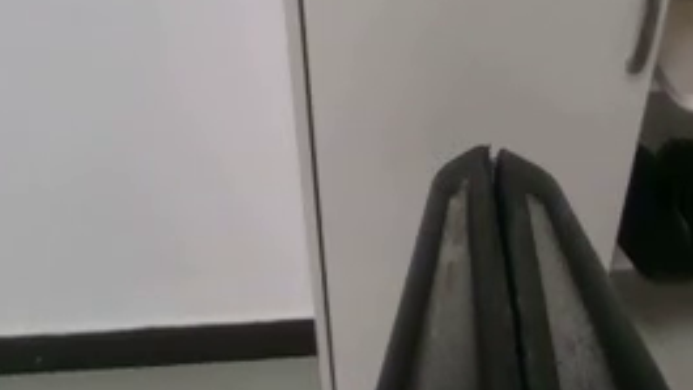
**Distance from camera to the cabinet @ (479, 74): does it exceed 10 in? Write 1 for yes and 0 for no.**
1

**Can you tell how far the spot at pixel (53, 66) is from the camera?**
About 37.7 in from the camera.

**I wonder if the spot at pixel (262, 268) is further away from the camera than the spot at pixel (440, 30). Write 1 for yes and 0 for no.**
1

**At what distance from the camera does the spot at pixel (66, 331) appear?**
The camera is 48.0 in from the spot at pixel (66, 331).

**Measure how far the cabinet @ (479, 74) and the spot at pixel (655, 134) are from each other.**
They're about 18.5 in apart.

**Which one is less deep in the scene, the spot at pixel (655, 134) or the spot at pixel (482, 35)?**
The spot at pixel (482, 35), it seems.

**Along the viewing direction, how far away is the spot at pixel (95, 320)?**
Roughly 47.6 in from the viewpoint.

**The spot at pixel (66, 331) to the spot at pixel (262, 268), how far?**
11.5 in

